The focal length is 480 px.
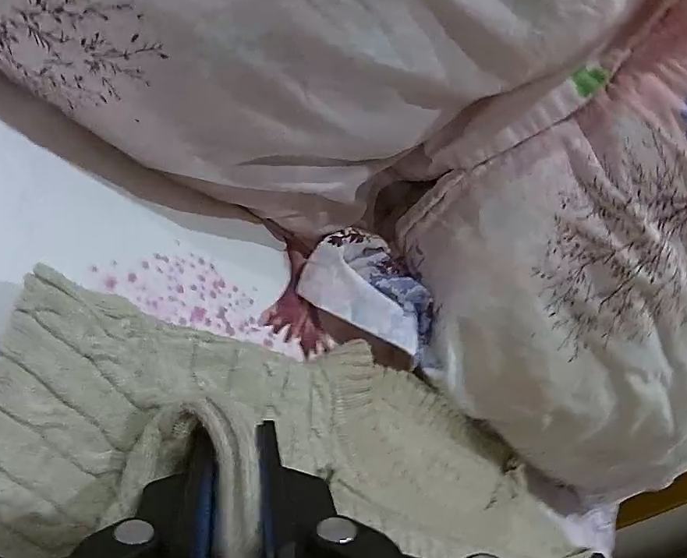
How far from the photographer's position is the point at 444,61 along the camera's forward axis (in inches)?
6.52

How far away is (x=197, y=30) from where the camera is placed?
12.3 centimetres

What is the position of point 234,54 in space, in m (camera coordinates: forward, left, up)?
(0.133, 0.030, 0.069)

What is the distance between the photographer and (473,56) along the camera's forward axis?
0.551 ft

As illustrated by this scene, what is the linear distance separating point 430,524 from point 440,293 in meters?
0.120

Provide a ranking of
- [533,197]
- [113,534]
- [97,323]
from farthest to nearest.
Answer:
[533,197] > [97,323] > [113,534]

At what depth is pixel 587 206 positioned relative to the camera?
8.35 inches

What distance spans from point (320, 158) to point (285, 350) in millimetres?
80

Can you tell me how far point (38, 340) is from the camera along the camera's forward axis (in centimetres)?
9.7

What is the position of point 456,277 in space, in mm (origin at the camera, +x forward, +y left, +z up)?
(238, -57, 2)

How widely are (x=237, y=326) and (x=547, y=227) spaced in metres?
0.150

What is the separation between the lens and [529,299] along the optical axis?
0.740 feet

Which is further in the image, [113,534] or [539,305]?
[539,305]

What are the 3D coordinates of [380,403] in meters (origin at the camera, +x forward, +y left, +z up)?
(0.229, -0.019, -0.060)

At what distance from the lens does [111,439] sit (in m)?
0.104

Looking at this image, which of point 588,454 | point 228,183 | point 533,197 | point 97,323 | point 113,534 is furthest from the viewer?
point 588,454

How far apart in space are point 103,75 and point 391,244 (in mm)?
180

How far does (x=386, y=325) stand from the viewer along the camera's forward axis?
0.755 feet

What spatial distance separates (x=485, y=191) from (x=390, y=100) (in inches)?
3.08

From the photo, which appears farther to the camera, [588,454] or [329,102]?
[588,454]

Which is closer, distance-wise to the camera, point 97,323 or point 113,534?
point 113,534

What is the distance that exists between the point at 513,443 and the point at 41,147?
0.313 metres

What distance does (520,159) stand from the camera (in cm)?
22.0
